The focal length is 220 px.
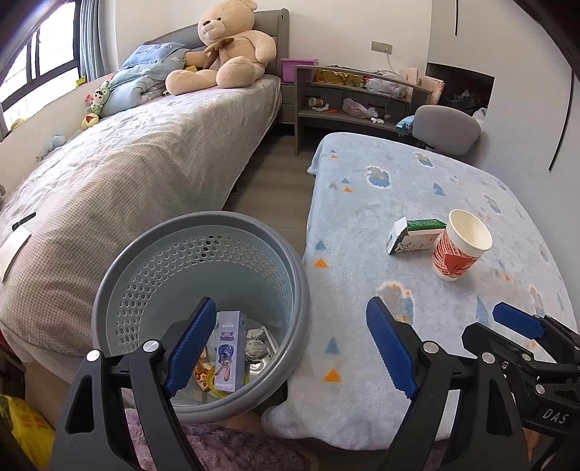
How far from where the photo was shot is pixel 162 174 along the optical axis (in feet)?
1.619

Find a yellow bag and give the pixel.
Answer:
[25, 427]

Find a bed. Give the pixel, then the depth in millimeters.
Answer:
(127, 174), 378 millimeters

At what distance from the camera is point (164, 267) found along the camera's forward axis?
1.018 feet

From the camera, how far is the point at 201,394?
33.2cm

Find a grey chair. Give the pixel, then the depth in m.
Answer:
(447,126), 0.690 m

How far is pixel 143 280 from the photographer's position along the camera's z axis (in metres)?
0.280

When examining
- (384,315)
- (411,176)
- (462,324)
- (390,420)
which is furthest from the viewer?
(411,176)

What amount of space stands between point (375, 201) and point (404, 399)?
30.4 cm

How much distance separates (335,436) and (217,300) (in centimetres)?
31.7

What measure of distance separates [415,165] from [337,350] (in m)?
0.493

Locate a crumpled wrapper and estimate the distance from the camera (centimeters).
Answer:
(259,342), 39.5 centimeters

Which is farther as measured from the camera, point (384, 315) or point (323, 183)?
point (323, 183)

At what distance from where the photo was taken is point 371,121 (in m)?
1.135

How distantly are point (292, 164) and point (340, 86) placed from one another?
2.389ft

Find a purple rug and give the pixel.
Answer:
(225, 449)

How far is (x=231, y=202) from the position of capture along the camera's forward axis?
1.049 meters

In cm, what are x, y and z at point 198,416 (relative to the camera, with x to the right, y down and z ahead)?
(-7.4, 13.4, 12.8)

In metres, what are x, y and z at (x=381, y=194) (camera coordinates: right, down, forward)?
(0.164, -0.096, 0.374)

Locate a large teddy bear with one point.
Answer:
[225, 47]

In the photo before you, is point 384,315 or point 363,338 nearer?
point 384,315

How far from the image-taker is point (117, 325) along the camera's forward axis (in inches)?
8.33

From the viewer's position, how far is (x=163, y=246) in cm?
29.5
